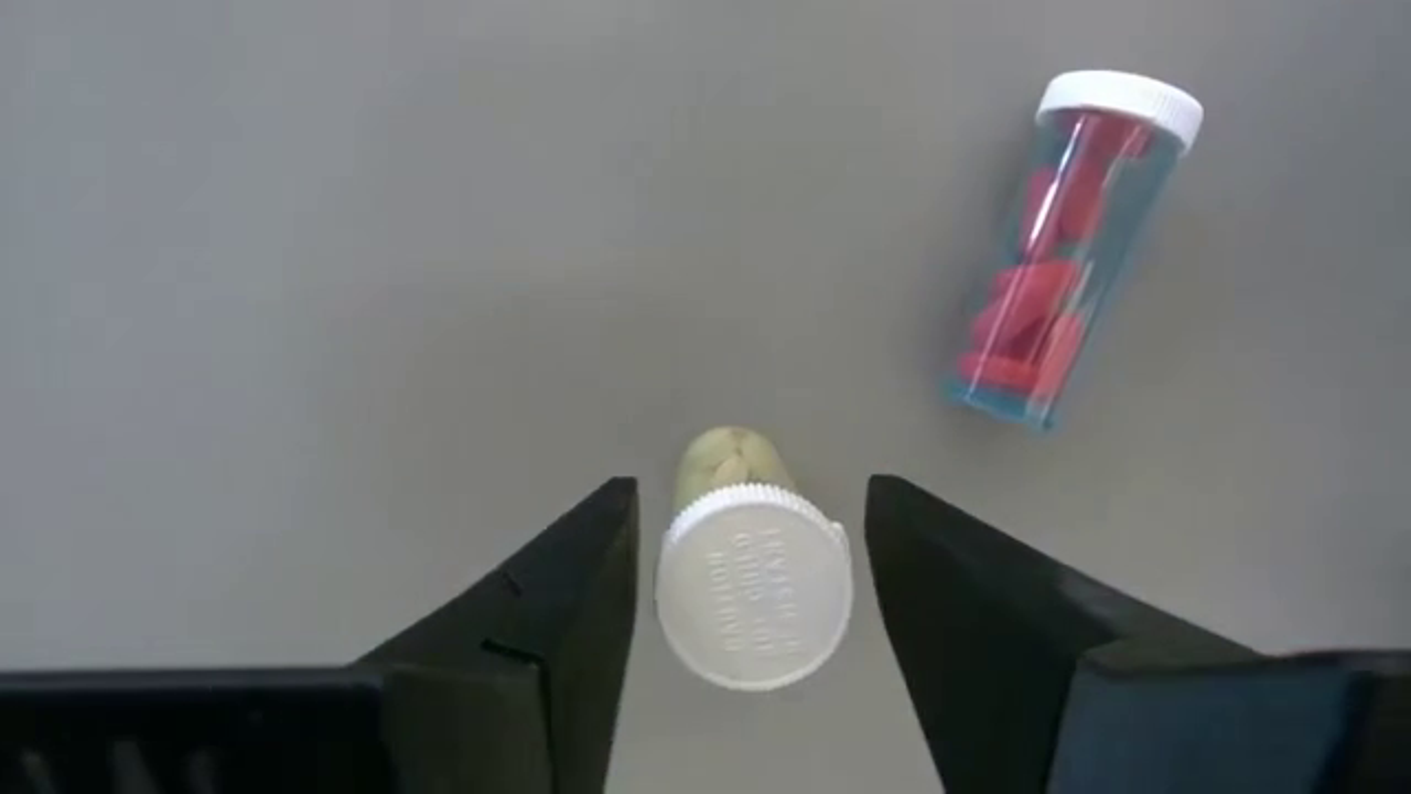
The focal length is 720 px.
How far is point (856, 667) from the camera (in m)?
0.154
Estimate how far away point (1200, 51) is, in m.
0.134
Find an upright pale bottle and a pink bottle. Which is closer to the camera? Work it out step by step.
Upright pale bottle: pixel (752, 585), depth ≈ 8.4 cm
Pink bottle: pixel (1068, 252), depth ≈ 12.5 cm
Depths: 8.4 < 12.5
Closer to the camera: upright pale bottle
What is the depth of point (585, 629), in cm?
7.3
